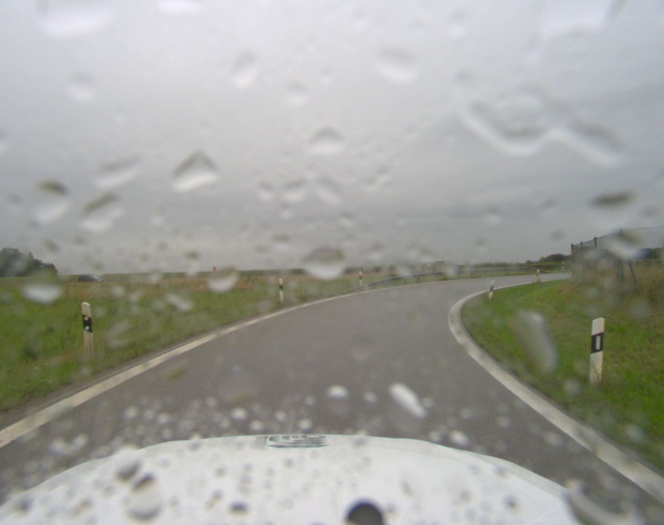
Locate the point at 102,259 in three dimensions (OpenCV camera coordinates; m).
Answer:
(-3.79, -0.04, 6.78)

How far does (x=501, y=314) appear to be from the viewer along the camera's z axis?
1439cm

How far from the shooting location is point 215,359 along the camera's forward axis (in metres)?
6.97

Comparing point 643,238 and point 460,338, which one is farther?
point 643,238

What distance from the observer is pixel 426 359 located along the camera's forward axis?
25.1 feet

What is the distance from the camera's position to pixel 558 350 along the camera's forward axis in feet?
27.1

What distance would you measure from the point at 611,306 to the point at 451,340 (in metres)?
4.88

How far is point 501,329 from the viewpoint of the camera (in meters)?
11.0

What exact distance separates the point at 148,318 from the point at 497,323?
9966mm

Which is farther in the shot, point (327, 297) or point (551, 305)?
point (327, 297)

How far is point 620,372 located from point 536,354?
1.22 metres

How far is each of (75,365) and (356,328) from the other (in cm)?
648

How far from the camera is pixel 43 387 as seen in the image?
5013 mm

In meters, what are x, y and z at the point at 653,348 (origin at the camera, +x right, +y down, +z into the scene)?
(5.42, 1.46, 8.14)

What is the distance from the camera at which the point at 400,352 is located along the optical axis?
812 cm

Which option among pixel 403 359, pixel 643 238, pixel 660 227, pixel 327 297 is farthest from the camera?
pixel 327 297

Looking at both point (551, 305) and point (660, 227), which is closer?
point (660, 227)

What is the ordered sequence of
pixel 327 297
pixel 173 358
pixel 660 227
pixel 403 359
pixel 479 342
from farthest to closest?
pixel 327 297, pixel 660 227, pixel 479 342, pixel 403 359, pixel 173 358

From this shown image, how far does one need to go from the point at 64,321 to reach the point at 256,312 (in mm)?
5481

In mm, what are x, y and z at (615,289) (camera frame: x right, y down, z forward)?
(7426, 717, 12564)

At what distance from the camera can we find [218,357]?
7.17 m

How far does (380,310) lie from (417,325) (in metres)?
3.43

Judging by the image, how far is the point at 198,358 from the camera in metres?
7.04
